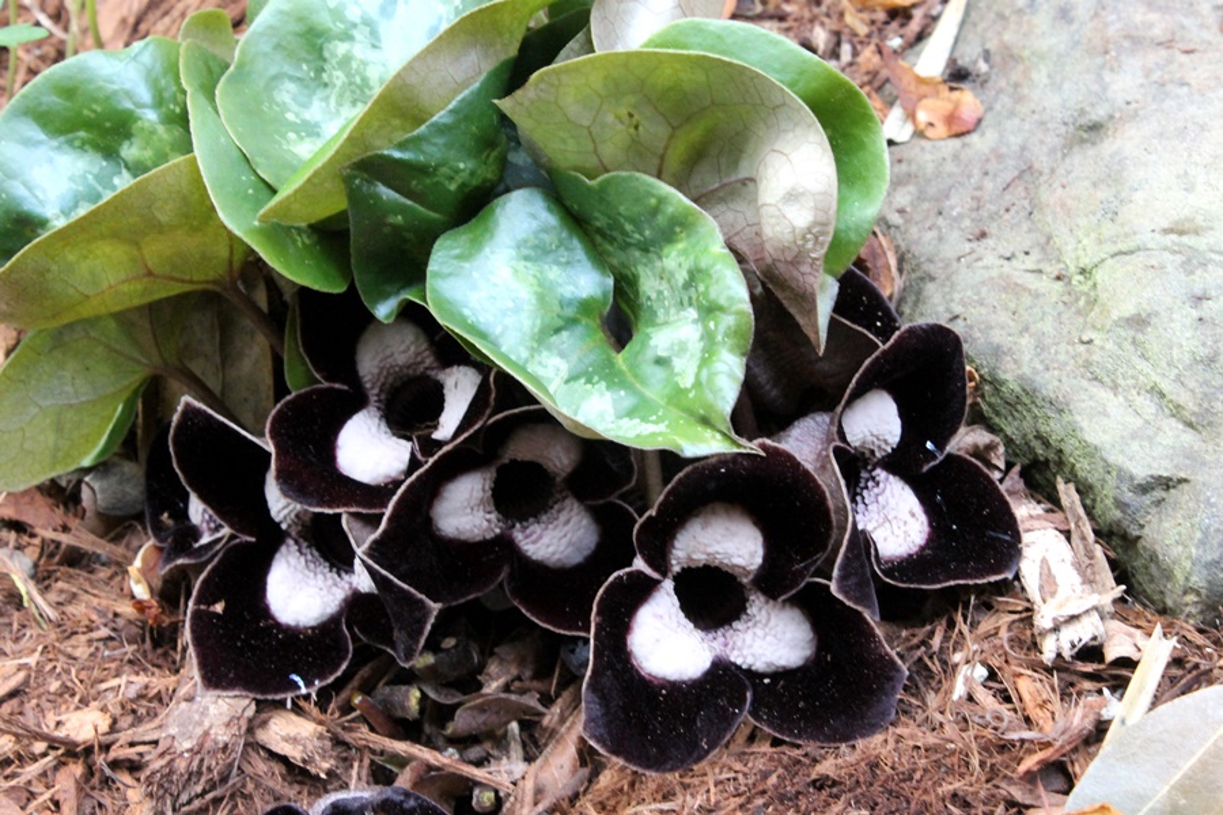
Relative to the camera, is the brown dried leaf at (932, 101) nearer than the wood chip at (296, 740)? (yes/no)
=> No
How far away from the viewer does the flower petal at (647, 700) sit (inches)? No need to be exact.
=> 10 in.
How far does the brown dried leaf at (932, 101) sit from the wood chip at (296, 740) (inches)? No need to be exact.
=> Around 7 in.
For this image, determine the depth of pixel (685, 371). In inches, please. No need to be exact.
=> 10 in or so.
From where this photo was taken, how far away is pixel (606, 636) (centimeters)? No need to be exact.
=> That's 27 cm.
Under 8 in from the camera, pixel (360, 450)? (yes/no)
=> No
